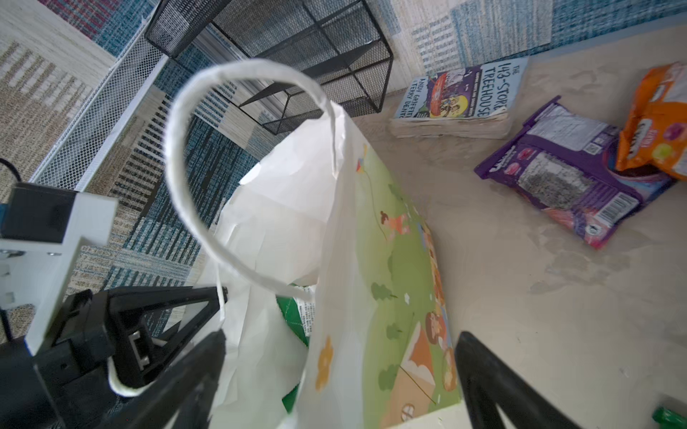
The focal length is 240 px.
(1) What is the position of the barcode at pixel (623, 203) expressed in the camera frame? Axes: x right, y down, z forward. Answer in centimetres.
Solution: (29.2, -0.8, 24.8)
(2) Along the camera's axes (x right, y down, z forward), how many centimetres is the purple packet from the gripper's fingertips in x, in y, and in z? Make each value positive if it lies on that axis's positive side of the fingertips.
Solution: (25.8, -10.6, 19.1)
